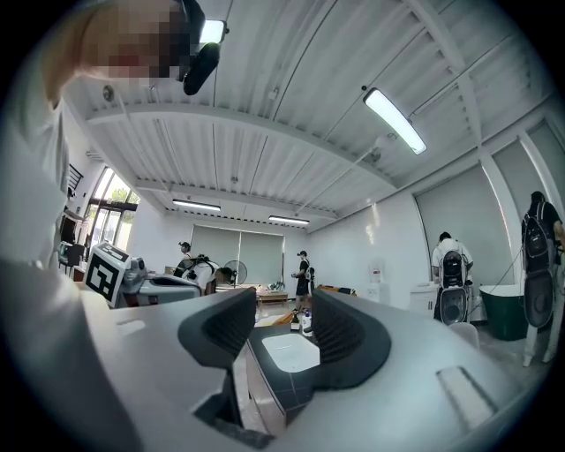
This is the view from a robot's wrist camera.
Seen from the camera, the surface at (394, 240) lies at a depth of 90.7 inches.
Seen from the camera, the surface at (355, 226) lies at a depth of 130.5 inches.
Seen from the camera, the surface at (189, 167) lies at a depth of 79.6 inches.
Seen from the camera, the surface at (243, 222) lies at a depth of 184.8 inches.
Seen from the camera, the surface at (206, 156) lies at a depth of 72.0 inches.
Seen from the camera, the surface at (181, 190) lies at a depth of 97.0 inches.
